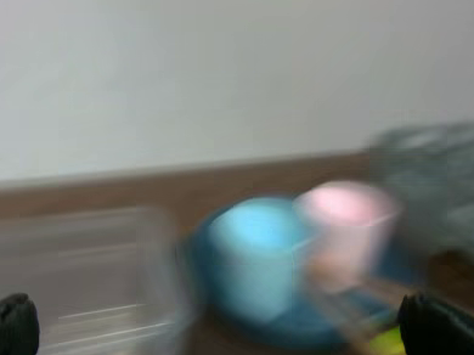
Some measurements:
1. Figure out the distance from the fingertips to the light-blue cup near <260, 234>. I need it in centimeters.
26.7cm
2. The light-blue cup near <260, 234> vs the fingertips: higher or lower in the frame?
higher
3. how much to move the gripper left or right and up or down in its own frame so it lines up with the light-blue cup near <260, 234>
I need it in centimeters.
4.0cm to the right, 13.5cm down
